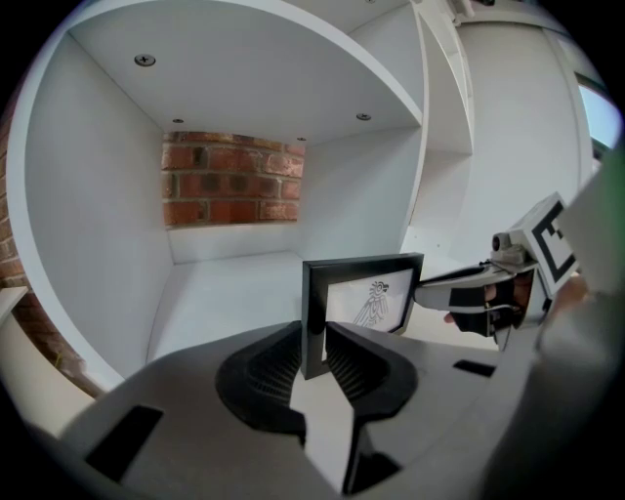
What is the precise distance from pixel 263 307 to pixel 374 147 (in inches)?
9.38

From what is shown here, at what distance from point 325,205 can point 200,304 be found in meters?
0.231

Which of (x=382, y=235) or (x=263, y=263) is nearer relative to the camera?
(x=382, y=235)

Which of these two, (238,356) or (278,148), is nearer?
(238,356)

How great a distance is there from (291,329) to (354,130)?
22.3 centimetres

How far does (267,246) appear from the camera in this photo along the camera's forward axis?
1.021 ft

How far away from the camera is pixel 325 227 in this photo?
0.241m

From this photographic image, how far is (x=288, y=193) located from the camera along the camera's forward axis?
0.381 m

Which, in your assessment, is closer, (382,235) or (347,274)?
(347,274)

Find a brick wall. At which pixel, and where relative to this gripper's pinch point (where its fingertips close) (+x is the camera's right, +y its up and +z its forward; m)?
(232,181), offset (-0.190, 0.211, 0.183)

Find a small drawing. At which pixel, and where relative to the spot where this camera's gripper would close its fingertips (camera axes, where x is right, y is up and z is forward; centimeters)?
[371,302], offset (4.5, 0.6, 1.5)

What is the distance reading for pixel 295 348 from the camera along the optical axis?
0.090 meters

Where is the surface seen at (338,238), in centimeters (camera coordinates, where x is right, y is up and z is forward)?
(3.8, 1.7, 21.8)

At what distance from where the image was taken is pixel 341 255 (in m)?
0.216

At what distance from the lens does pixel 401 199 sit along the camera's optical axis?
13.3 centimetres

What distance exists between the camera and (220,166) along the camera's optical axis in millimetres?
265

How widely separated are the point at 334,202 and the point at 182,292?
0.851 feet

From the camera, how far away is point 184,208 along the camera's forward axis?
255mm

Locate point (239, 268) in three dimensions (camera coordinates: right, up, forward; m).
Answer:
(-0.130, -0.032, 0.246)
